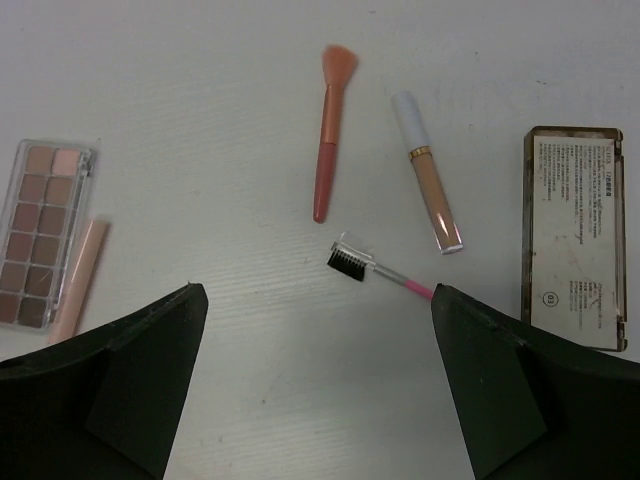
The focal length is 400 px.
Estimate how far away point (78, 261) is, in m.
0.258
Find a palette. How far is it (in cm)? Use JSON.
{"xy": [39, 235], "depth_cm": 26.7}
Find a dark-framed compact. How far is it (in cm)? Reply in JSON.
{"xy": [573, 235], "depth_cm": 22.3}
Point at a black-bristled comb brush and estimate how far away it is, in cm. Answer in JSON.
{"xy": [352, 259], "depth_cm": 24.2}
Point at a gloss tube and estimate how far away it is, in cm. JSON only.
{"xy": [428, 175], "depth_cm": 23.7}
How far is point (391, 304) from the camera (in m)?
0.238
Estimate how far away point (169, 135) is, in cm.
27.0
